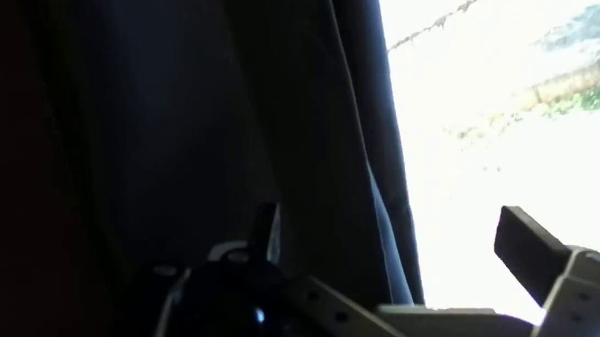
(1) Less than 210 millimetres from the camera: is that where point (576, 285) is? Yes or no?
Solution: yes
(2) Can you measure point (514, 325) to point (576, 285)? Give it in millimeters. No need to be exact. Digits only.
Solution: 20
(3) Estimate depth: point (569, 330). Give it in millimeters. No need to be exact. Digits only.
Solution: 78
